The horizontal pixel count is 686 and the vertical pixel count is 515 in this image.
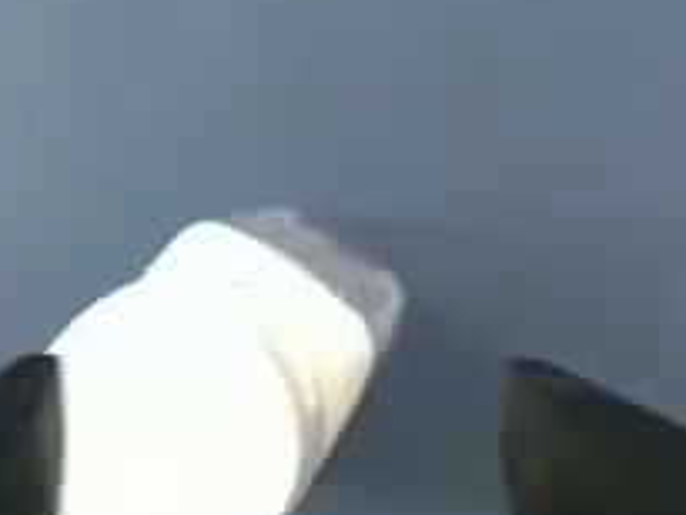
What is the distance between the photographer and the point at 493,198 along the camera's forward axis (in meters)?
0.218

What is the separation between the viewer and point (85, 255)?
0.232m

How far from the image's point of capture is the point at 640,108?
212mm

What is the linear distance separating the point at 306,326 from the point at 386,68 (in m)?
0.083

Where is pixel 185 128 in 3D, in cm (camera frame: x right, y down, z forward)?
(-3.4, -2.7, 22.6)

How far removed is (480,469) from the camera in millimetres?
223

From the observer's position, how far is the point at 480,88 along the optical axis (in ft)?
0.709

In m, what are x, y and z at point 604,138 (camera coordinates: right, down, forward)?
(0.048, -0.023, 0.214)

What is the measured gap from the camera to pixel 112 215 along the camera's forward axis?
23.0 centimetres

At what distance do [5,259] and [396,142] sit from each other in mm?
90

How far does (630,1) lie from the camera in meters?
0.211

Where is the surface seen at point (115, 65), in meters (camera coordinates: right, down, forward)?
(-0.049, -0.041, 0.227)

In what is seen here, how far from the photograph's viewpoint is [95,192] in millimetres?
230

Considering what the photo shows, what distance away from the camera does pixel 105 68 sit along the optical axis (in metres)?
0.227
